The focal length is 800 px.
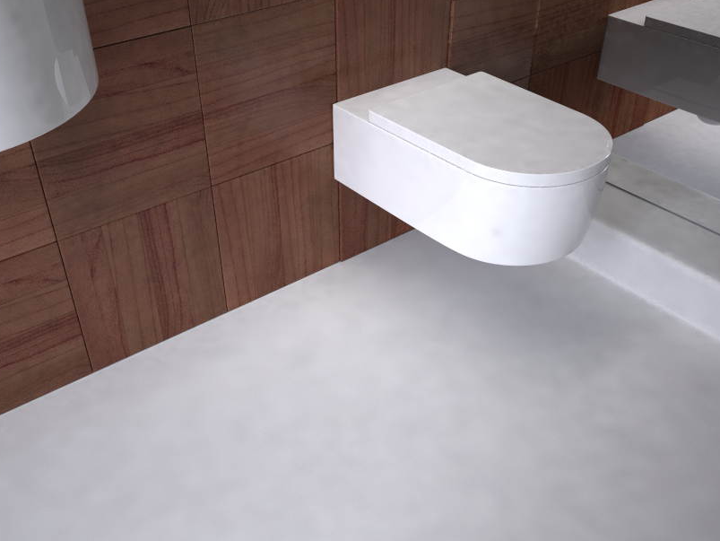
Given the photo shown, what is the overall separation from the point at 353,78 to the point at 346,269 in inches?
18.0

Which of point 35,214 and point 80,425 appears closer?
point 35,214

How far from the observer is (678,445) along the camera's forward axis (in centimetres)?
145

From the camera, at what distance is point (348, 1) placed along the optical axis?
1.59 metres

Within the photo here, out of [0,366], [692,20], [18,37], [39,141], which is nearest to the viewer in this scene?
[18,37]

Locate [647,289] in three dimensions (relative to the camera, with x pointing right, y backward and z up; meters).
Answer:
(0.65, -1.80, -0.04)

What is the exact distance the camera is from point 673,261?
5.63 ft

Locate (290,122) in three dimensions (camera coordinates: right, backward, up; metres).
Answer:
(-0.14, -1.64, 0.30)

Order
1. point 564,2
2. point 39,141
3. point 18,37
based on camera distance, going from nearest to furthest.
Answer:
1. point 18,37
2. point 39,141
3. point 564,2

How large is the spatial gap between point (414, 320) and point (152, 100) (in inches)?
28.2

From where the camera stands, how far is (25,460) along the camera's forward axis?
4.65ft

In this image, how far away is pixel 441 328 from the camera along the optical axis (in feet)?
5.65

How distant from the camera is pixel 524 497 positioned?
4.43 ft

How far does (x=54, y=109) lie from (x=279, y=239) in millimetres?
884

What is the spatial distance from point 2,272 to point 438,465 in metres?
0.84

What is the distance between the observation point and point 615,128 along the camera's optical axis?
1.90m

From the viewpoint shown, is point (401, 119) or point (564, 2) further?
point (564, 2)

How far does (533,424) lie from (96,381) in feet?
2.83

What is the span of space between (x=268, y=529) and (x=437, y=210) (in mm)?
665

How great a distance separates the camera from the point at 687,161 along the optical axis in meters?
1.79

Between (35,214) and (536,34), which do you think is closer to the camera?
(35,214)

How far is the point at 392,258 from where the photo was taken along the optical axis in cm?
194

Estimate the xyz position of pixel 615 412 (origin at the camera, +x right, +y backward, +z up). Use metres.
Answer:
(0.49, -1.52, -0.27)
